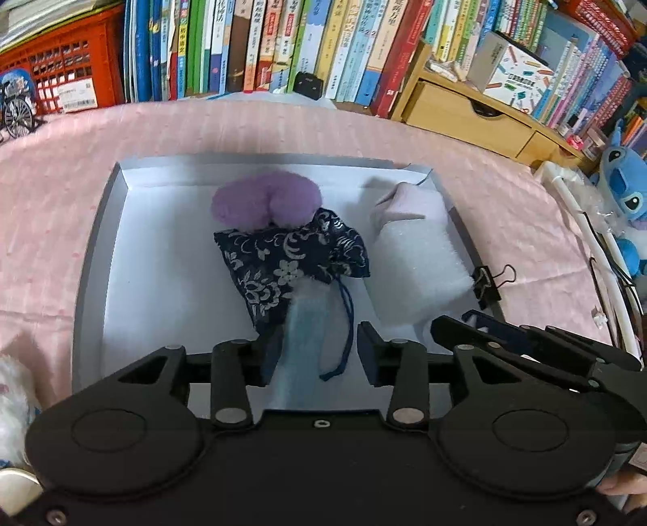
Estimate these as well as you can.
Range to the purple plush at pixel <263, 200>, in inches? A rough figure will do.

8

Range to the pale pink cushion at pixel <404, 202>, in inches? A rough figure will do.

8

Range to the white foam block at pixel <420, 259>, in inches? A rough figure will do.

7

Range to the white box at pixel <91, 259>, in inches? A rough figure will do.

6

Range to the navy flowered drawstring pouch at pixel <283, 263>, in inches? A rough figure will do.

7

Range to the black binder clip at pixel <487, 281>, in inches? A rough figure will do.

9

